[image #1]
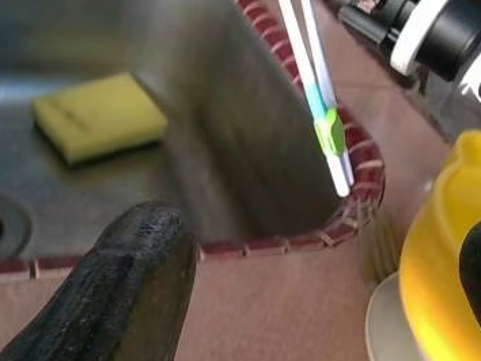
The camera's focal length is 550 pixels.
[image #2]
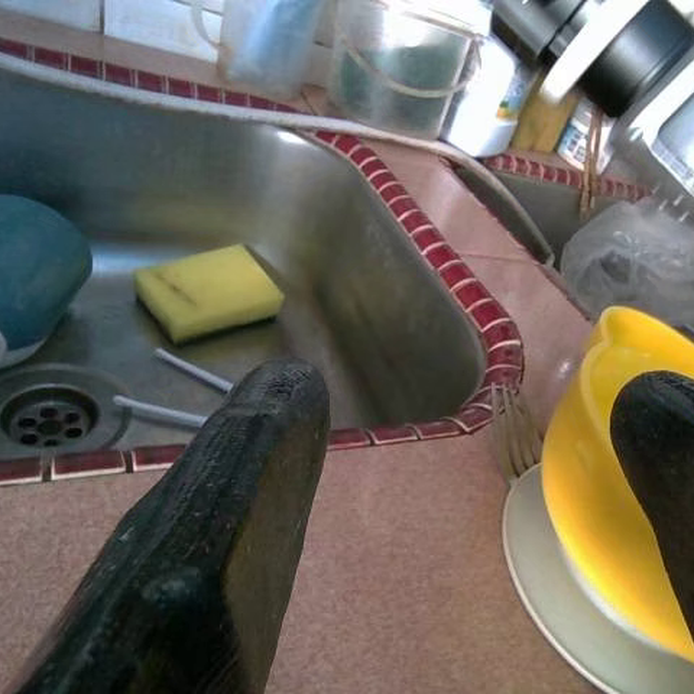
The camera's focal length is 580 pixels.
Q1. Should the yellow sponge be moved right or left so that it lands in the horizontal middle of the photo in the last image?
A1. right

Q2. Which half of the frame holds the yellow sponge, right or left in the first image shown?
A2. left

